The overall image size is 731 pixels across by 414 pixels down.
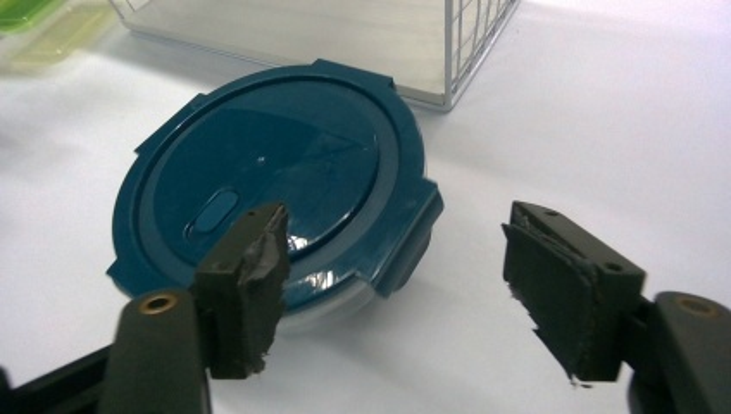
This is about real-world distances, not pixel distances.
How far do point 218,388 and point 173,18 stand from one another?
1.307 feet

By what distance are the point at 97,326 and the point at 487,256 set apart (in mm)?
233

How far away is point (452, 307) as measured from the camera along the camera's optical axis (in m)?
0.196

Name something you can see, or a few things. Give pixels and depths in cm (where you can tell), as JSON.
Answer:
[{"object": "flat lime-green lidded box", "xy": [35, 18]}, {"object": "dark teal clip lid", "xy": [276, 185], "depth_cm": 17.1}, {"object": "white wire two-tier basket", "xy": [466, 52]}]

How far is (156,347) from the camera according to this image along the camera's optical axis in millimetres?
56

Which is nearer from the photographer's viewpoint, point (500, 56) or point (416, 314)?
point (416, 314)

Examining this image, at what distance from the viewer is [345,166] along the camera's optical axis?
16.9cm

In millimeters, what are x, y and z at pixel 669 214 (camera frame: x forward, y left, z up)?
(202, -166, -4)

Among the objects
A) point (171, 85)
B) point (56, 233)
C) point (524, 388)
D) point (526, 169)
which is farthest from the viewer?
point (171, 85)

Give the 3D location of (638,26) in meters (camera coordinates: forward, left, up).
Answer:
(0.288, -0.212, 0.139)

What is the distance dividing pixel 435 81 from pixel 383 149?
0.125 meters

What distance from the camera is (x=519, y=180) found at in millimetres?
230

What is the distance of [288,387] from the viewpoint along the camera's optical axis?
0.615 ft

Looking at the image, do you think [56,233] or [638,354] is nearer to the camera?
[638,354]

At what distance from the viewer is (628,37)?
0.929ft

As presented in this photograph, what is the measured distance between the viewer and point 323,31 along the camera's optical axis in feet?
1.106

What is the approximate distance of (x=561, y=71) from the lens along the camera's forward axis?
275 mm
